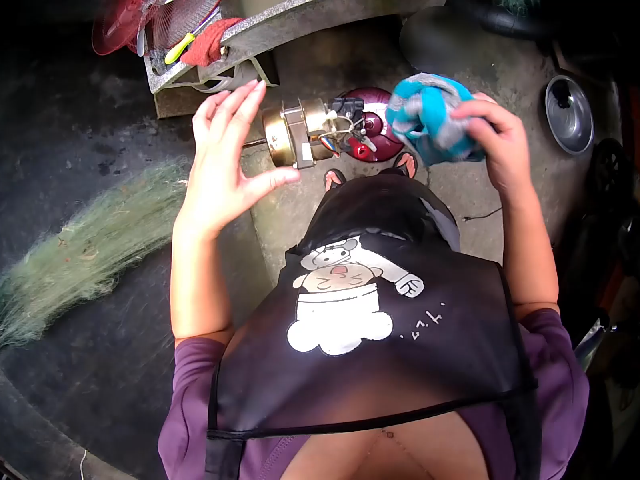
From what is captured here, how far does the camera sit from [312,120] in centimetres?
24.7

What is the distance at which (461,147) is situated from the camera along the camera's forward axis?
23.5 cm

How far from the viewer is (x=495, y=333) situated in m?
0.15

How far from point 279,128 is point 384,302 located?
0.682 ft

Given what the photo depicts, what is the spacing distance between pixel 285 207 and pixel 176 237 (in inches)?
51.56

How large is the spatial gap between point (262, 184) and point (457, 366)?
245mm

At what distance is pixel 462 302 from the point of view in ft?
0.59

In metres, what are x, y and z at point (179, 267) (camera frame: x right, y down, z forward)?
(-0.173, 0.033, 0.269)

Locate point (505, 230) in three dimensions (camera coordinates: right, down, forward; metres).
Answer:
(0.264, -0.015, 0.276)

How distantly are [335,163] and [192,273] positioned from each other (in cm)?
118.0

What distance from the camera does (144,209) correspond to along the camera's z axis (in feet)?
2.29

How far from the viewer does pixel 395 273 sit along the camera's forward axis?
22.3 centimetres

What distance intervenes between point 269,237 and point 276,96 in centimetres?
96.3

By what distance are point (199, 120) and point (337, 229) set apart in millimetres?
270

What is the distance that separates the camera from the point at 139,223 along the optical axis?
2.283 ft

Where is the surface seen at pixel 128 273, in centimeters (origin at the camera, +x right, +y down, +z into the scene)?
(-74.9, 12.9, 75.1)

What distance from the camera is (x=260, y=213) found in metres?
1.62

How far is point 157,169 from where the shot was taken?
81.5 cm
